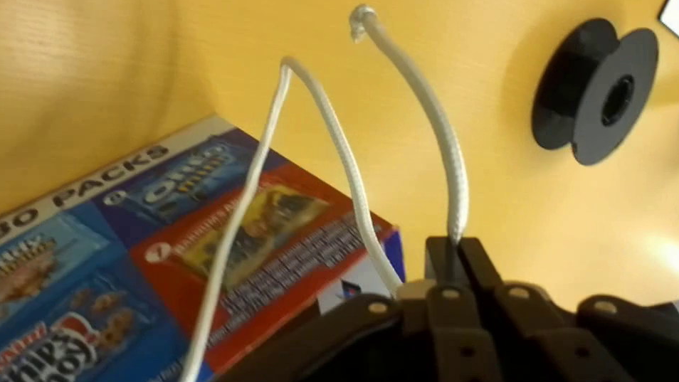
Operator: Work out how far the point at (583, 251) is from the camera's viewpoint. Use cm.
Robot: 110.1
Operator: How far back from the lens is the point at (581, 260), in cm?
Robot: 111.7
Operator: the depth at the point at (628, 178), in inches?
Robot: 42.0
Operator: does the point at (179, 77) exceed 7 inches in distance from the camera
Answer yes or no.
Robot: Yes
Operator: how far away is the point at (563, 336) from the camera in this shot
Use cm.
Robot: 10.0
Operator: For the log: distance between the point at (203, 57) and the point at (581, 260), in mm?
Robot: 978
